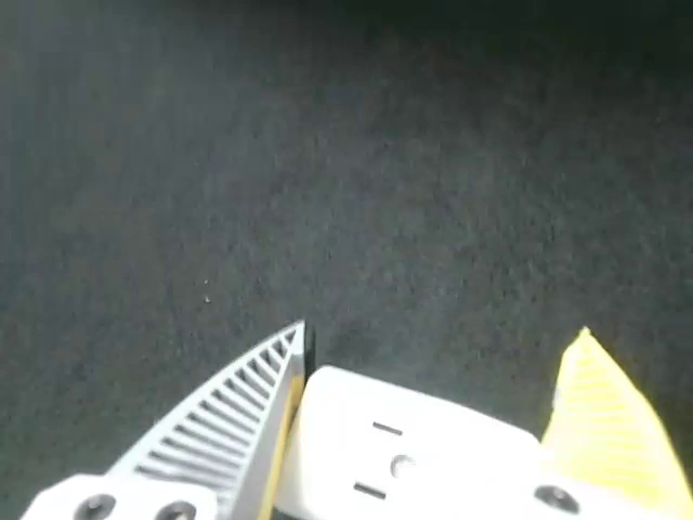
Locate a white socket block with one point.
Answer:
[401, 455]

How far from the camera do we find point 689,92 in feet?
0.447
